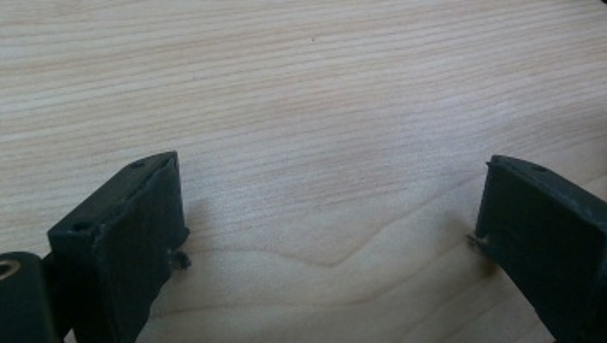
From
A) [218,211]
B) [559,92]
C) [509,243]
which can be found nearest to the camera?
[509,243]

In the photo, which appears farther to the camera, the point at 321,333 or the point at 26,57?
the point at 26,57

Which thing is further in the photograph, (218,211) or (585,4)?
(585,4)

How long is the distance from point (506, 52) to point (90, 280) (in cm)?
13.9

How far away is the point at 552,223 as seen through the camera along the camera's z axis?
0.235 feet

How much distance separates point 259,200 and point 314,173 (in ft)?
0.058

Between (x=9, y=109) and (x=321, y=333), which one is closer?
(x=321, y=333)

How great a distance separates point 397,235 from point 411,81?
53 millimetres

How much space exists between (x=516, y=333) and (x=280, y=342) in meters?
0.057

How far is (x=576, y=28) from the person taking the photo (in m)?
0.136

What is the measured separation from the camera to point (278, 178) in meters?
0.107

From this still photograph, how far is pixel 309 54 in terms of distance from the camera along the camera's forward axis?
12.8 centimetres

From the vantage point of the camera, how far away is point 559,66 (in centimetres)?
12.8

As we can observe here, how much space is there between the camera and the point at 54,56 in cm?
12.5

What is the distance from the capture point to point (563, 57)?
130mm

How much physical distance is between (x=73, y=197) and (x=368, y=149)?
0.085m

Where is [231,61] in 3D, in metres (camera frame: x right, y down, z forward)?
(-0.024, -0.037, 0.126)

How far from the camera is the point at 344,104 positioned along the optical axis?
0.119m

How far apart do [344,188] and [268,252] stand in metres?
0.028

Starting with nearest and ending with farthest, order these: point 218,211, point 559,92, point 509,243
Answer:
point 509,243 → point 218,211 → point 559,92

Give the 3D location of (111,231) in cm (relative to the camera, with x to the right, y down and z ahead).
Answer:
(-3.1, 1.0, 6.0)

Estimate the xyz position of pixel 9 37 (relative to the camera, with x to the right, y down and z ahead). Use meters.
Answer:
(-0.104, -0.048, 0.128)

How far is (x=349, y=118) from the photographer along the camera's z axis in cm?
11.7
